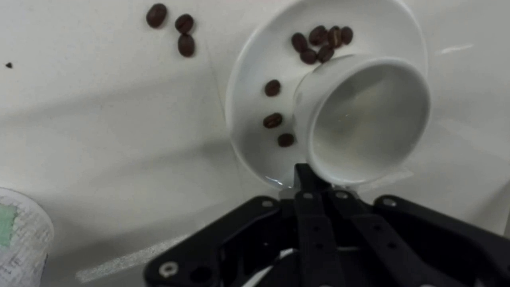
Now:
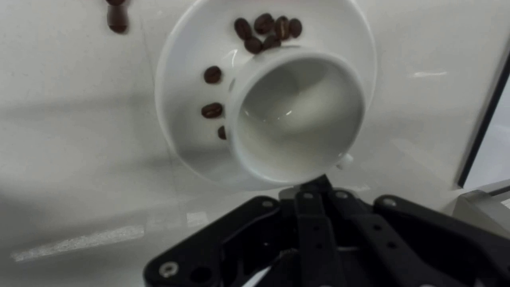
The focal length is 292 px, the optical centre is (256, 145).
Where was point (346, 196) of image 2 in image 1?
on the gripper
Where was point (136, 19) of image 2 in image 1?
[202, 41]
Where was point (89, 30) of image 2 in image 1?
[164, 58]
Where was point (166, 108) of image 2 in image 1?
[231, 122]
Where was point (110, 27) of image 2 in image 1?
[180, 52]
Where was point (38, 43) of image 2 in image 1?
[121, 75]
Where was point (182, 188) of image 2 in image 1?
[244, 196]
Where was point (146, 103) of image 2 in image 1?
[212, 119]
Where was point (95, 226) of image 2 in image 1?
[168, 237]
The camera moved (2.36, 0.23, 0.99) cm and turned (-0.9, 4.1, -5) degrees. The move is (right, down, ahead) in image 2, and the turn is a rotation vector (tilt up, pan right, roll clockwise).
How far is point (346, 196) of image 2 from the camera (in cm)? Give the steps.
In image 1: it moves with the camera, so can't triangulate
Estimated depth ~ 12.6 cm
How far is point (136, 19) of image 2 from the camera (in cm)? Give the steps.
In image 1: (202, 41)
Lens distortion: small
Corrected for the turn = (202, 41) rotated by (0.9, -4.1, 5) degrees = (189, 29)
Disparity in x = 189 - 136 = 53 px
Pixels from centre = 189 - 256 = -67 px
Depth = (focal length * move right - pixels from centre * move ahead) / disparity = (292 * 2.36 - (-67) * 0.99) / 53 = (689.12 - (-66.33)) / 53 = 755.45 / 53 = 14.3 cm
